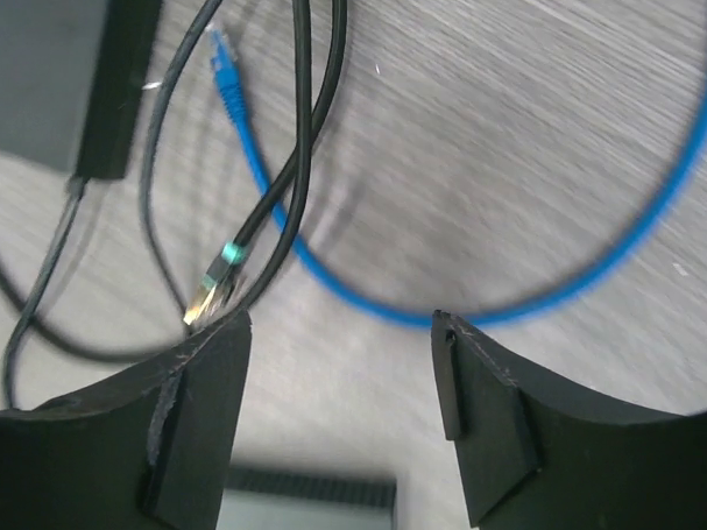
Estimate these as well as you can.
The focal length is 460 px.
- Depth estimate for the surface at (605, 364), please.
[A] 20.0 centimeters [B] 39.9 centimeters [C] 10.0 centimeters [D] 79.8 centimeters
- A
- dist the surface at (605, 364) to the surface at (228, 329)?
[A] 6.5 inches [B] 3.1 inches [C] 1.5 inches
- A
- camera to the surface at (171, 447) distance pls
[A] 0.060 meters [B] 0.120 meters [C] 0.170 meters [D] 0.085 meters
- D
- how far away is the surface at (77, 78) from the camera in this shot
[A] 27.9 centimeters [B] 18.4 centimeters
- B
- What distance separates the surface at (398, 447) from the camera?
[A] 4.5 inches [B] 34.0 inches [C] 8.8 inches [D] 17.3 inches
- C
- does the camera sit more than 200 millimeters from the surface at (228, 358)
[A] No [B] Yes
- A
